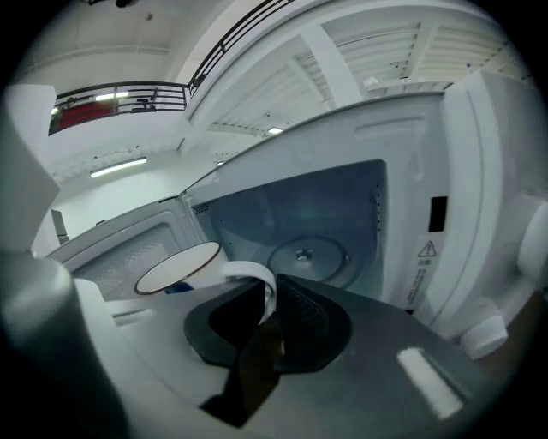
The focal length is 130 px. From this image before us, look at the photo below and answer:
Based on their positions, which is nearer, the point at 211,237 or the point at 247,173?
the point at 247,173

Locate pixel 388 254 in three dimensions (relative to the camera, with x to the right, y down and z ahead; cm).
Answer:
(7.5, 2.4, 6.7)

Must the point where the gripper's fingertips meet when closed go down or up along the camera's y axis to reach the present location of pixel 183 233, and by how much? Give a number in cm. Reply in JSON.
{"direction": "up", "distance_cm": 2.4}

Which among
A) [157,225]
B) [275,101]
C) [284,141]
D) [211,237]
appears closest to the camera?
[284,141]

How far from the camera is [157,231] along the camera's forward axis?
17.1 cm

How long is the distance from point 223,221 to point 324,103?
322.6 cm

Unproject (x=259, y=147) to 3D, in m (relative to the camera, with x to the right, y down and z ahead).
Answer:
(-0.009, -0.048, 0.082)

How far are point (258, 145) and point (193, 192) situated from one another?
0.449ft

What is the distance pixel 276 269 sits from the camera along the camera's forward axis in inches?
9.82

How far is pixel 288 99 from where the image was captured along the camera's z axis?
2.114 metres

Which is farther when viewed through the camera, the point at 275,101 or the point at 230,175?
the point at 275,101

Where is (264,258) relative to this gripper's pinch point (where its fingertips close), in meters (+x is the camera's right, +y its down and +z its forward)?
(-0.014, 0.044, 0.191)

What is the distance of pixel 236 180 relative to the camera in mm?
109

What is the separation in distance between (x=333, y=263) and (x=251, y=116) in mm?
3316

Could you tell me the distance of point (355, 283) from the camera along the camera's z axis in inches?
6.21

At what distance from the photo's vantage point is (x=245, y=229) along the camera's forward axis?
1.100ft

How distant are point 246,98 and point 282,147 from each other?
2.690m

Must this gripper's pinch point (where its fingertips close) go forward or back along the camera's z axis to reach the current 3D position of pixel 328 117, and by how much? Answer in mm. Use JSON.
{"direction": "back", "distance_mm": 53}

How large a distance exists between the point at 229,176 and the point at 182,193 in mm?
145

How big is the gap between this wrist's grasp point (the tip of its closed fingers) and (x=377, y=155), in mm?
116

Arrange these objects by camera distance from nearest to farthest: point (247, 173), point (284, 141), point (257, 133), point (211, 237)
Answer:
1. point (284, 141)
2. point (247, 173)
3. point (211, 237)
4. point (257, 133)

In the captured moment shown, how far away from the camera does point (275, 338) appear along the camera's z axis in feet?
0.501

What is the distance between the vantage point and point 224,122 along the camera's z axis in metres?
2.373

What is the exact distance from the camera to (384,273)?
71 millimetres

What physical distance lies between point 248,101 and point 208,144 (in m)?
1.939

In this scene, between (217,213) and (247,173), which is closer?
(247,173)

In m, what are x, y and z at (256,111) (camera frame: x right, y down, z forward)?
(-0.361, -2.274, 2.338)
